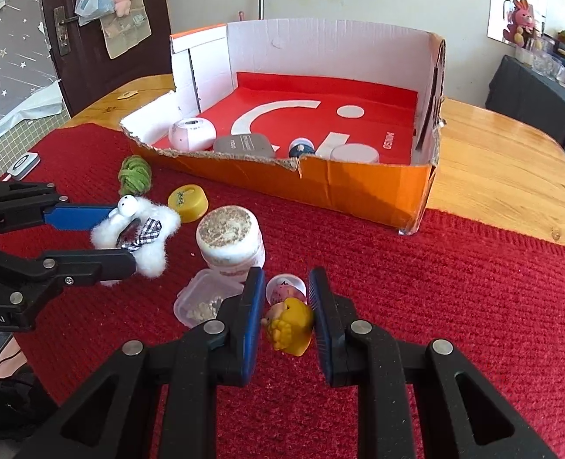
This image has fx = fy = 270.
The straight-line distance between the wooden table at <505, 156> and the yellow-haired figurine at <289, 325> is 32 cm.
In the real scene, the point at <235, 395> and the red mat at <483, 299> are separated by 15 cm, point to point.
The distance from the point at <482, 360> to the point at <88, 276> is 21 cm.
Measured from the camera, the point at <462, 324> sits behind the yellow-haired figurine at <289, 325> by 2 cm.
The camera sees the red mat at <483, 299> at a depth of 13 cm.
